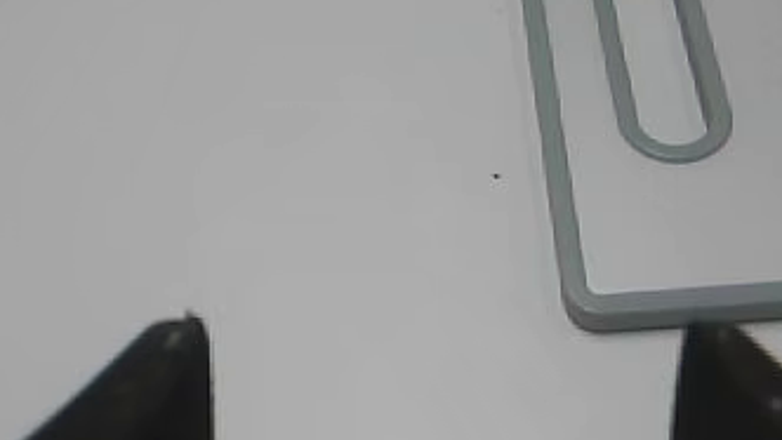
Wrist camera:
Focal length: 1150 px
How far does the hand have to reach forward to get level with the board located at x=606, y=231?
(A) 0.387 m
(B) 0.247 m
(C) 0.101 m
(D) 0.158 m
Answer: B
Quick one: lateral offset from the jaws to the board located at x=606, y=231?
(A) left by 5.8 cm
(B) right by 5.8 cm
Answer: B
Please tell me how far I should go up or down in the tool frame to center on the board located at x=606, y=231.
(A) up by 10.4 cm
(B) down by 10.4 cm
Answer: B
